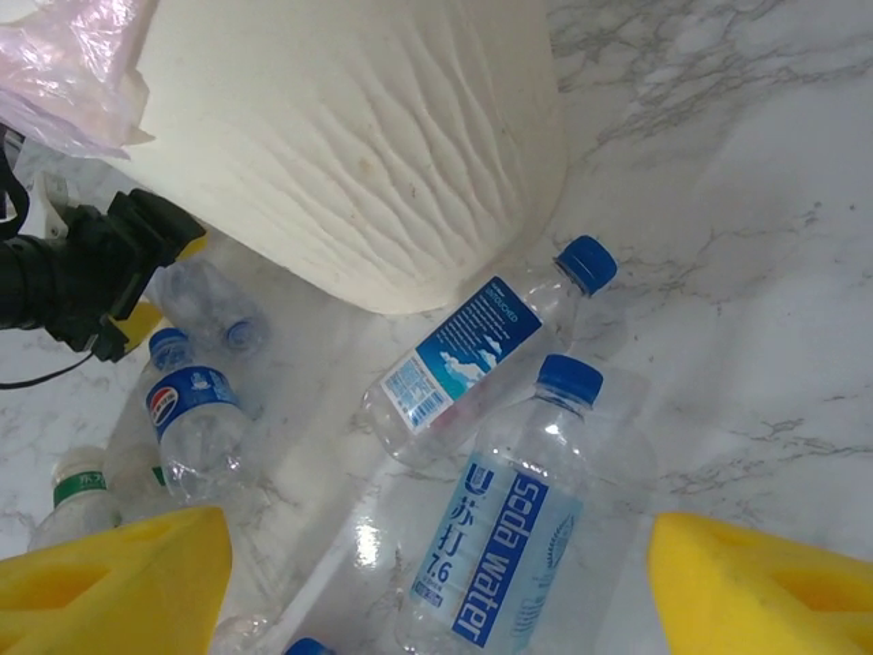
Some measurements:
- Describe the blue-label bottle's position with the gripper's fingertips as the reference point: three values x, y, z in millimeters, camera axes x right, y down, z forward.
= (18, -27, 192)
